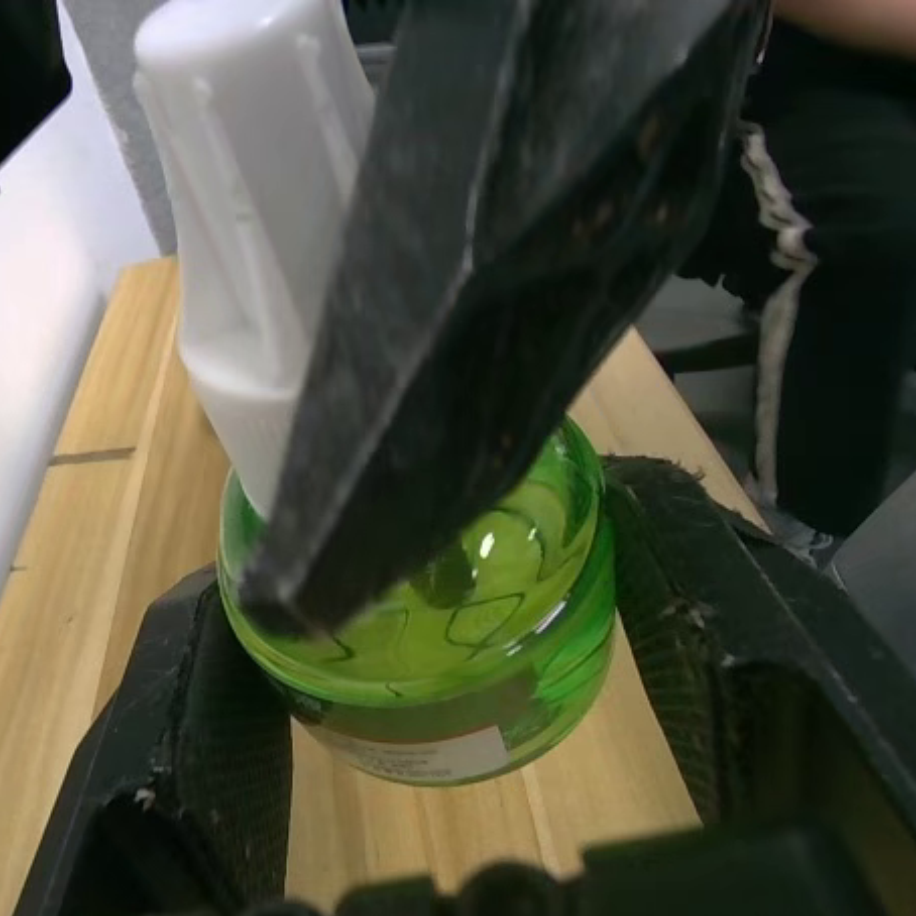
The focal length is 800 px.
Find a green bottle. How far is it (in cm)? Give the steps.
Position in the image: (418, 606)
Edges: (242, 647), (614, 584)
Span in pixels = √((614 − 242)² + (647 − 584)²) = 377 px
True span ≈ 3.8 cm
Depth = focal length × true span / span in pixels = 800 × 3.8 / 377 = 8.1 cm
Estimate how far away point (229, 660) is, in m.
0.078
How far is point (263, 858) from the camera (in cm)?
7.4
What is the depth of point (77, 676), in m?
0.302
